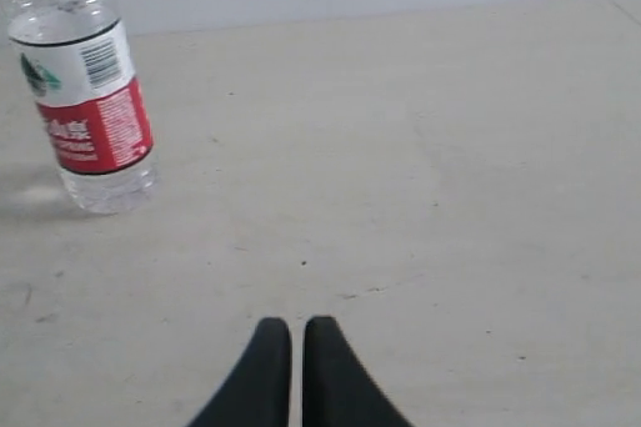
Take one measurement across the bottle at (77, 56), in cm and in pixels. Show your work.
Real size ≈ 6.3 cm
Edges: (24, 75), (127, 39)
Size in pixels = √((127 − 24)² + (75 − 39)²) = 109 px
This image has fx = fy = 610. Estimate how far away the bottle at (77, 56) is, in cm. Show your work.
Depth = focal length × real size ÷ size in pixels = 610 × 6.3 ÷ 109 = 35.3 cm
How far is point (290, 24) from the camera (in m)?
0.652
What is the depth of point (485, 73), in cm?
53.9
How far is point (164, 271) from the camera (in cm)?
37.1
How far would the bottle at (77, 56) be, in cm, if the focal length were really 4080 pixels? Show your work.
Depth = focal length × real size ÷ size in pixels = 4080 × 6.3 ÷ 109 = 235.8 cm
